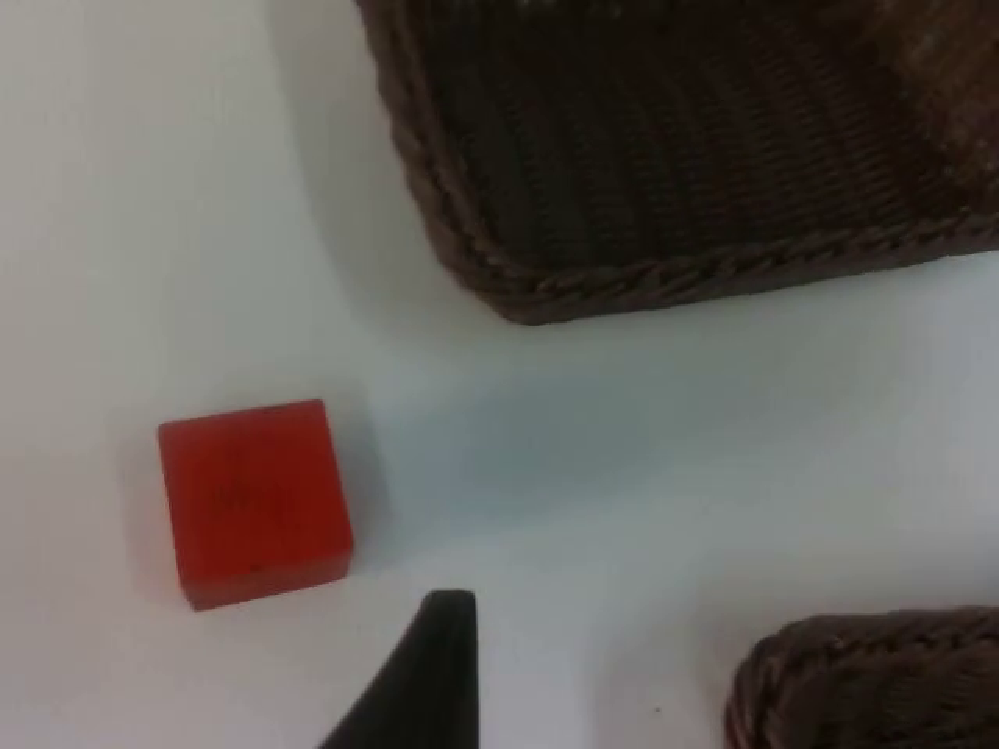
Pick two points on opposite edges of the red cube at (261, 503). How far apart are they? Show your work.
True span: about 4.9 cm
Endpoints: (169, 518), (344, 490)
Apparent span = sqrt((344 - 169)^2 + (518 - 490)^2) = 177 px
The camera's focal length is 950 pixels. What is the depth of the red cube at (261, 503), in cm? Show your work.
Distance = focal length * true span / apparent span = 950 * 4.9 / 177 = 26.3 cm
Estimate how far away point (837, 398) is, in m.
0.393
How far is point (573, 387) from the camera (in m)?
0.371
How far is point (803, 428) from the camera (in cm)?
38.4
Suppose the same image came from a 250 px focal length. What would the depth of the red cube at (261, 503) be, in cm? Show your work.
Distance = focal length * true span / apparent span = 250 * 4.9 / 177 = 6.9 cm
